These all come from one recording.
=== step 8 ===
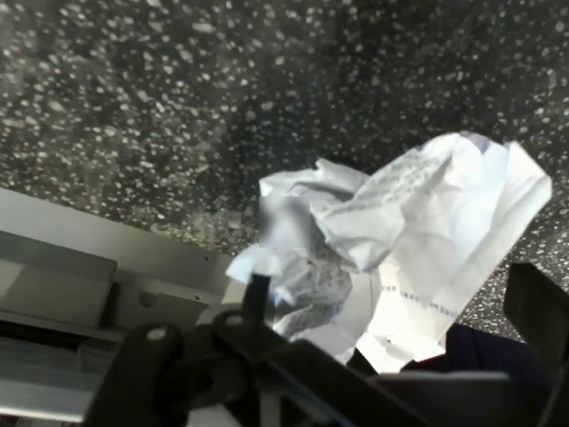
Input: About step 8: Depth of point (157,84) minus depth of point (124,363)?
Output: 2.9 centimetres
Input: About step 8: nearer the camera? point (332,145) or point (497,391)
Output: point (497,391)
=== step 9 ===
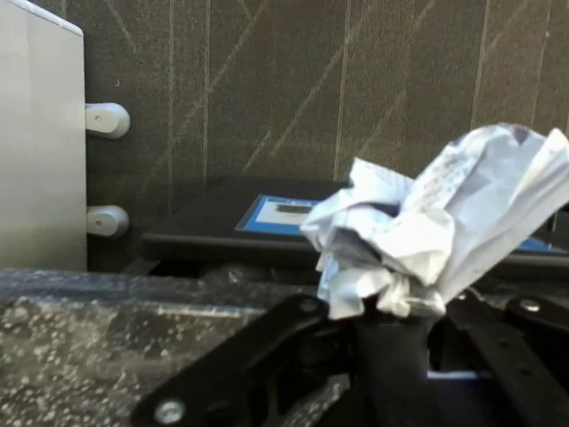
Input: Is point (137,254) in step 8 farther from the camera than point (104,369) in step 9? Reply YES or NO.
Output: YES
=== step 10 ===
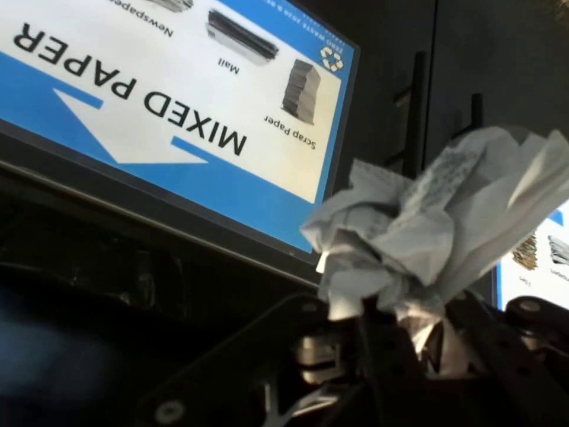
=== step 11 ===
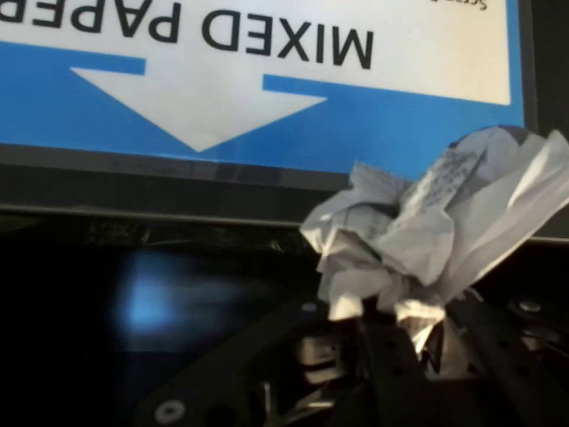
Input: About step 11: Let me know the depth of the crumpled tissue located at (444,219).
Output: 11.7 centimetres
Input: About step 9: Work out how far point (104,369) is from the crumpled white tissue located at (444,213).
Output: 14.7 centimetres
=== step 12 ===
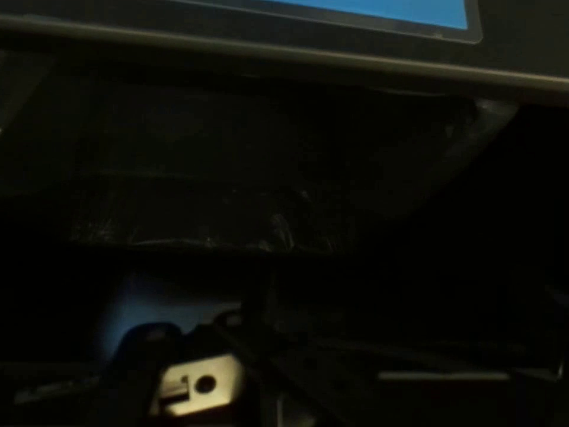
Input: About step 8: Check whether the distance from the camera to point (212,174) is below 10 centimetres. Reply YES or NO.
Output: NO
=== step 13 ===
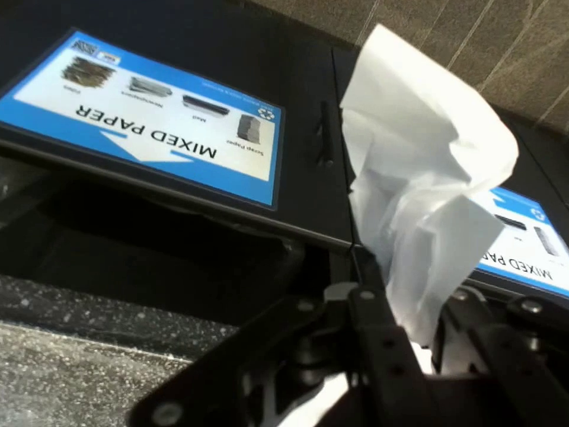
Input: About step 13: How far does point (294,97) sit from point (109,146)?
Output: 31.4 centimetres
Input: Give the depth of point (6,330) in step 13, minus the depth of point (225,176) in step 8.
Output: 12.7 centimetres
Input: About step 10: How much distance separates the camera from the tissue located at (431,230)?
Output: 11.8 centimetres
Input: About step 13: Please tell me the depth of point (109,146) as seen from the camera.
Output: 44.6 centimetres
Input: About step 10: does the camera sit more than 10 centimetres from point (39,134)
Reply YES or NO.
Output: YES
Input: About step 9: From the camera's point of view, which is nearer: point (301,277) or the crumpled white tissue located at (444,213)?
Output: the crumpled white tissue located at (444,213)
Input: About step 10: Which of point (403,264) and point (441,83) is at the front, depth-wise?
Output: point (403,264)
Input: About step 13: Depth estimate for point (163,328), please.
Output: 31.2 centimetres
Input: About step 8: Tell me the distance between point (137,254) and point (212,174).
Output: 30.3 centimetres
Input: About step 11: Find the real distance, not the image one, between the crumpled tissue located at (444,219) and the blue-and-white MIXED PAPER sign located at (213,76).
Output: 10.9 centimetres
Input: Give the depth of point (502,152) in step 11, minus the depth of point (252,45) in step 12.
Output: -6.4 centimetres
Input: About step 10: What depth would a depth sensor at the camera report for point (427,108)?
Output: 43.6 centimetres
